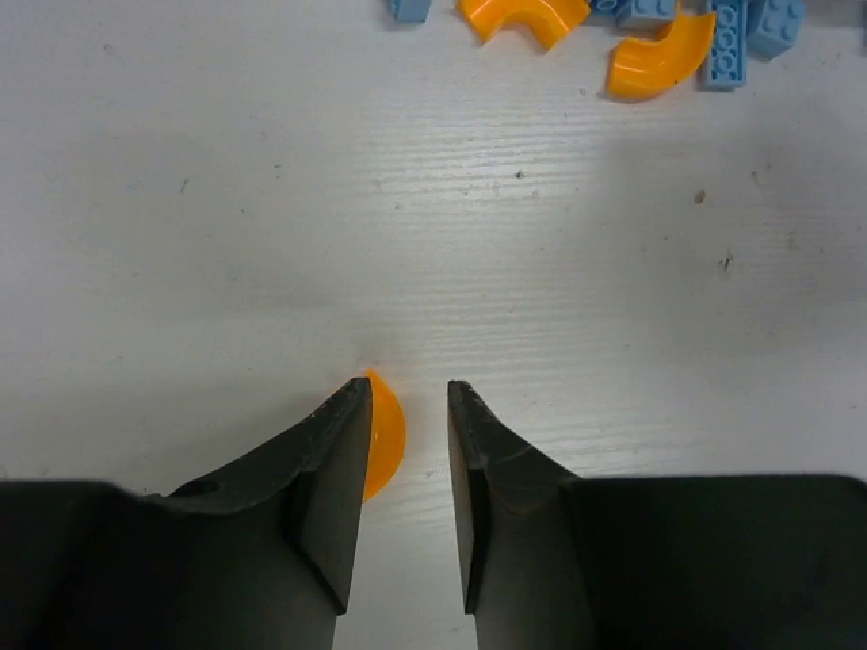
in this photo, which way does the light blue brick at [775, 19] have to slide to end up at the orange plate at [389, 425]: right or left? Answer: left
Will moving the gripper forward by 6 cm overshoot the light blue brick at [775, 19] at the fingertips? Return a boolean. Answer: false
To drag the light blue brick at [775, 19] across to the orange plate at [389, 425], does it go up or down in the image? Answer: down
